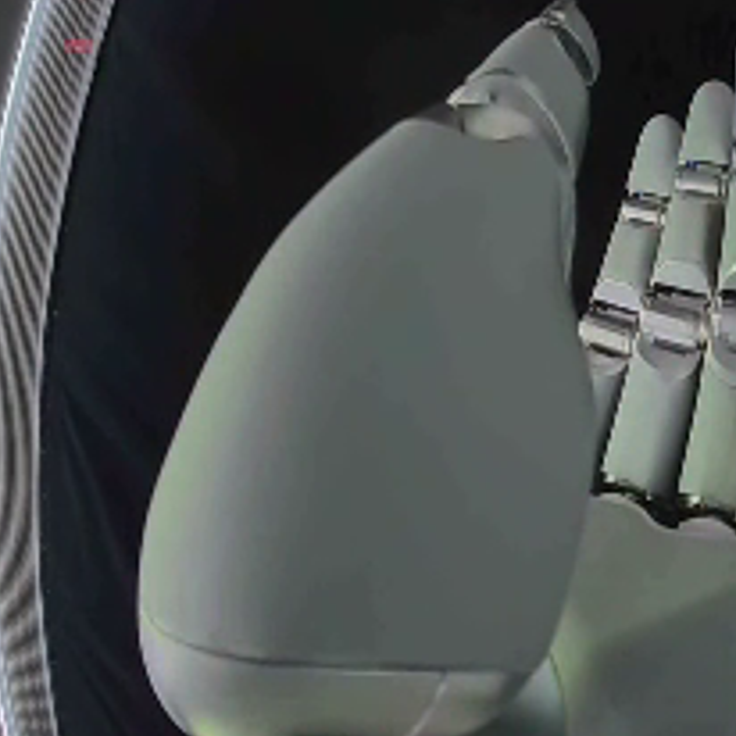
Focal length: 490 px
Q1. Find the depth of point x=659, y=91. Measure in m. Tell me briefly.
A1. It's 0.413m away.

Q2. Please report the distance between the lens and point x=234, y=187. Measure in m. Tell me briefly.
A2. It's roughly 0.747m from the lens.

Q3. Verify: point x=198, y=105 has smaller depth from the camera than point x=105, y=405.
A3. yes

Q4. Estimate how far point x=151, y=184 lies from point x=198, y=105 in the physical scene. Measure in m. Tell me briefly.
A4. About 0.159m apart.

Q5. Which is at less depth: point x=141, y=280 or point x=705, y=26? Tell me briefly.
A5. Point x=705, y=26 is closer to the camera.

Q6. what's the real distance point x=105, y=405 to point x=705, y=26
Measure in m. Tell me briefly.
A6. Roughly 1.142m.

Q7. Please report the distance between the lens and point x=151, y=184. Measure in m. Tell me briefly.
A7. Around 0.866m.

